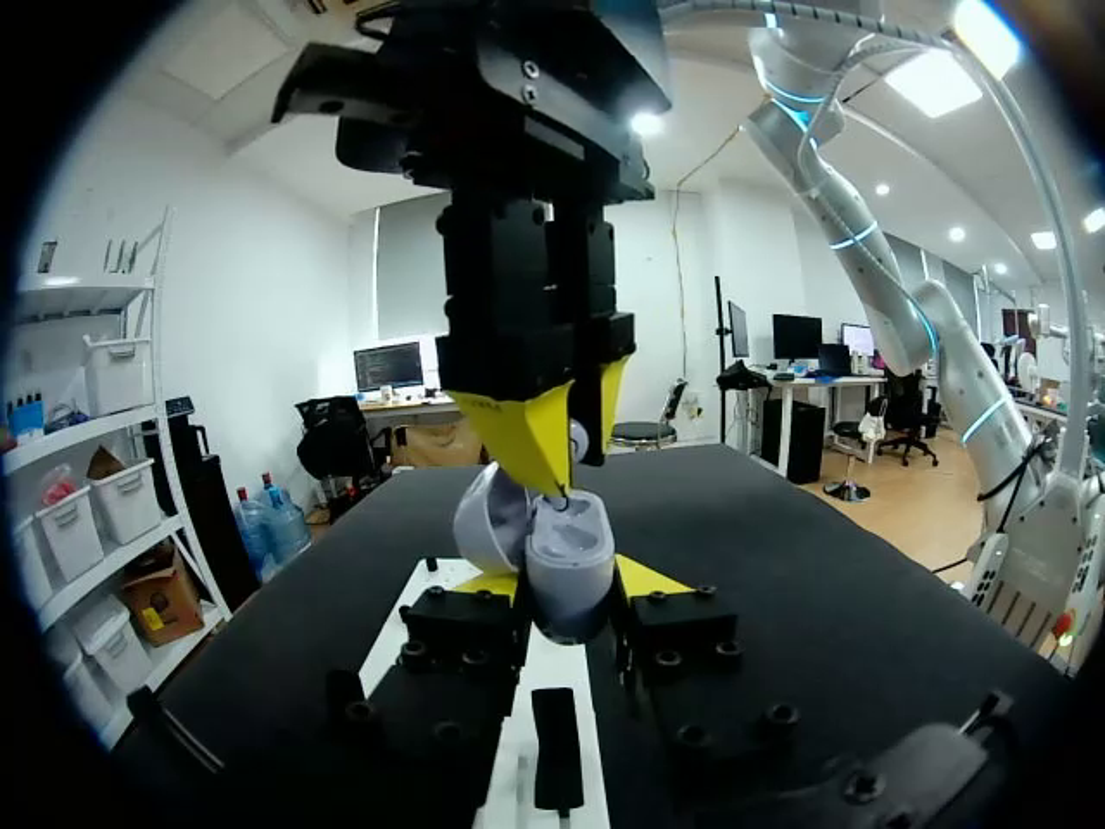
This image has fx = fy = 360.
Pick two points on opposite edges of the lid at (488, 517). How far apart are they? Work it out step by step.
Real size ≈ 2.2 cm
Edges: (454, 511), (527, 524)
Size in pixels = √((527 - 454)² + (524 - 511)²) = 74 px
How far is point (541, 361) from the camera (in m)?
0.07
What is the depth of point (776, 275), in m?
2.62
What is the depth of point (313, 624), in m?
0.22
